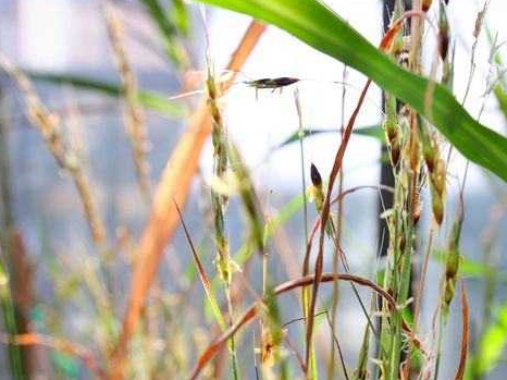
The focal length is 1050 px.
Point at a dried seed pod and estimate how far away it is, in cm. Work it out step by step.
Pixel: (439, 192)
Endpoints: (439, 162), (439, 224)
Size in the image = 224 - 162 = 62 px
True size ≈ 1.5 cm
Distance from the camera = focal length × true size / size in the image = 1050 × 1.5 / 62 = 25.4 cm
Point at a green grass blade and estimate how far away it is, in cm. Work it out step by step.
Pixel: (114, 92)
Endpoints: (27, 70), (188, 111)
Size in the image = √((188 - 27)² + (111 - 70)²) = 166 px
True size ≈ 8.0 cm
Distance from the camera = focal length × true size / size in the image = 1050 × 8.0 / 166 = 50.6 cm
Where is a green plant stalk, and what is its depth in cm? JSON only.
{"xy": [396, 315], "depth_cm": 27.6}
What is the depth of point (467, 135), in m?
0.27
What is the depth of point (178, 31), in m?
0.51
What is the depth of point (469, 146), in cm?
27.4
